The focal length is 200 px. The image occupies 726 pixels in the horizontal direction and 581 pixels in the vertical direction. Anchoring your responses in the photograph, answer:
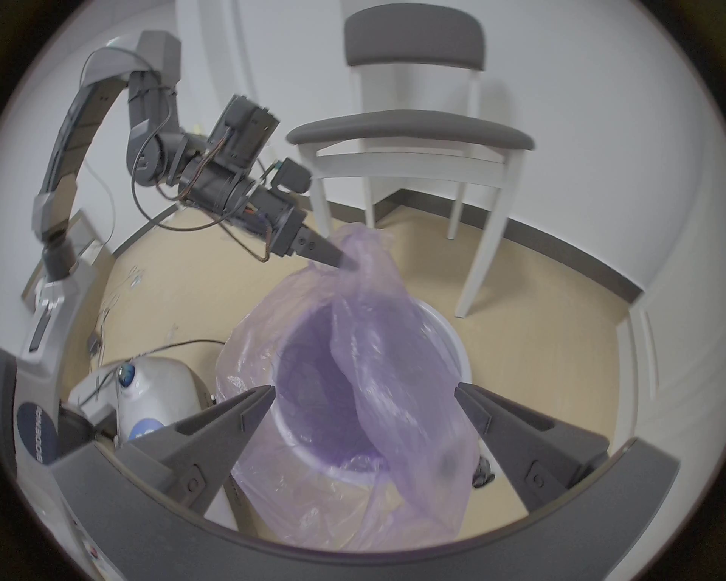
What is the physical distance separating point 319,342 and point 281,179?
21.2 centimetres

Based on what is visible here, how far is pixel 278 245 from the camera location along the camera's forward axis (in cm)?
17.9

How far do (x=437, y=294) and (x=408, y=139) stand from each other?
0.428 metres

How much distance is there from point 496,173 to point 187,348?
917mm

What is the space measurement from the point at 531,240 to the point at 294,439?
960 mm

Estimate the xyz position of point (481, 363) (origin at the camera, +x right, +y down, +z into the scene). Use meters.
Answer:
(0.285, 0.174, 0.409)

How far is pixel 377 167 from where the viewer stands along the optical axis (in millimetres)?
280

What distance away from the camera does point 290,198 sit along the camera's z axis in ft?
0.598

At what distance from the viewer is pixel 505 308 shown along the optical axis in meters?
0.499

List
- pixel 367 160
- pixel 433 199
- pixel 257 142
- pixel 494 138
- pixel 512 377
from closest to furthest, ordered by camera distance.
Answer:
1. pixel 257 142
2. pixel 494 138
3. pixel 367 160
4. pixel 512 377
5. pixel 433 199

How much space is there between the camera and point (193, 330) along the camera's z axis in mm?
552

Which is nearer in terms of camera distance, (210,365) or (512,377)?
(512,377)

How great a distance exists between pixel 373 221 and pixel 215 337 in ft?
2.357

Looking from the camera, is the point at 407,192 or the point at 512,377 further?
the point at 407,192

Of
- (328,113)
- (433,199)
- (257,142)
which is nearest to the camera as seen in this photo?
(257,142)

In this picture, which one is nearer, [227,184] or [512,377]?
[227,184]

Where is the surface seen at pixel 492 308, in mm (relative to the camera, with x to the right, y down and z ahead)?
(374, 49, 504)

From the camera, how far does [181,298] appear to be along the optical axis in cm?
67.2

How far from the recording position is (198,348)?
0.504 meters

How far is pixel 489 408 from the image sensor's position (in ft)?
0.213

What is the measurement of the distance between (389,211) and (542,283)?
706 millimetres

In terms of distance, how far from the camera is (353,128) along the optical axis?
22.4cm

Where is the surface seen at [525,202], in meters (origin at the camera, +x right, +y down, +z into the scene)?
(0.617, -0.335, 0.574)
